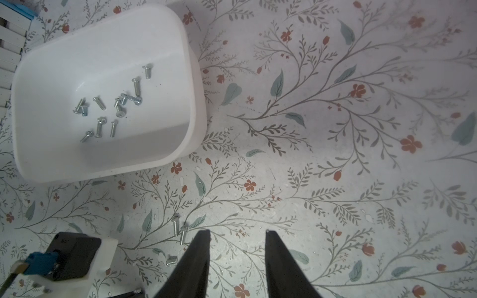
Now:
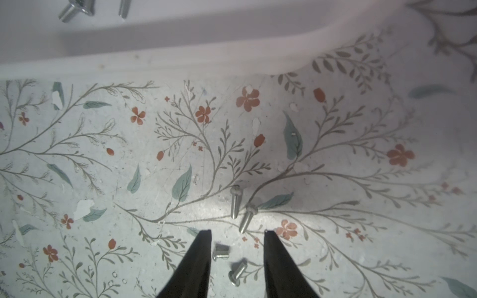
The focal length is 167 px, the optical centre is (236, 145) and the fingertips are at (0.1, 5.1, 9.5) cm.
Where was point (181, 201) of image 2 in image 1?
[147, 232]
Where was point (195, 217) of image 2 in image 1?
[156, 241]
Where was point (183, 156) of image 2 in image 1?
[146, 204]
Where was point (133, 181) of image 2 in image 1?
[120, 224]
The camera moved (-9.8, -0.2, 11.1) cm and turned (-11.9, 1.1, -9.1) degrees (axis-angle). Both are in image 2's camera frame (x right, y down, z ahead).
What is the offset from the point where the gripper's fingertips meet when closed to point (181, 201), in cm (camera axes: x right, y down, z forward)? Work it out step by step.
Match in image 1: (147, 232)
Lens distortion: small
Corrected for the turn = (147, 232) rotated by (11.9, -1.1, 9.1) degrees = (140, 179)
Parallax in x = 140 - 181 = -41 px
Pixels from centre = 140 - 236 = -96 px
Depth = (focal length * move right - pixels from centre * move ahead) / parallax = (167 * (-9.8) - (-96) * 11.1) / (-41) = (-1636.6 - (-1065.6)) / (-41) = -571 / (-41) = 13.9 cm
Right of the camera ~ -4.6 cm
Down from the camera ~ 4.3 cm
From the fingertips = (right, down, depth) - fingertips = (-4.6, 4.3, 13.9) - (0.1, 5.1, 9.5) = (-4.7, -0.8, 4.4) cm
Between the fingers? no
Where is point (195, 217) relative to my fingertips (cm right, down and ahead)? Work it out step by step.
Match in image 1: (156, 241)
Lens distortion: small
Corrected for the turn = (156, 241) rotated by (11.9, -1.1, 9.1) degrees = (148, 187)
Parallax in x = 148 - 195 = -47 px
Pixels from centre = 148 - 236 = -88 px
Depth = (focal length * move right - pixels from centre * move ahead) / parallax = (167 * (-9.8) - (-88) * 11.1) / (-47) = (-1636.6 - (-976.8)) / (-47) = -659.8 / (-47) = 14.0 cm
Right of the camera ~ -3.4 cm
Down from the camera ~ 5.7 cm
From the fingertips = (right, down, depth) - fingertips = (-3.4, 5.7, 14.0) - (0.1, 5.1, 9.5) = (-3.5, 0.6, 4.5) cm
Between the fingers? no
